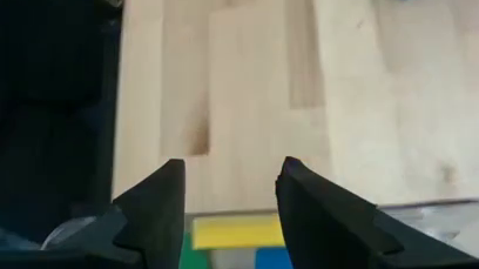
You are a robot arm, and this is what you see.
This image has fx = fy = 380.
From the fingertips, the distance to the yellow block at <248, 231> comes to 6.0 in.
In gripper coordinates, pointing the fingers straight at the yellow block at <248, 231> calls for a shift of 0.8 in to the right and 4.2 in down.
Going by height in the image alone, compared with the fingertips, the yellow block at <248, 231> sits lower.
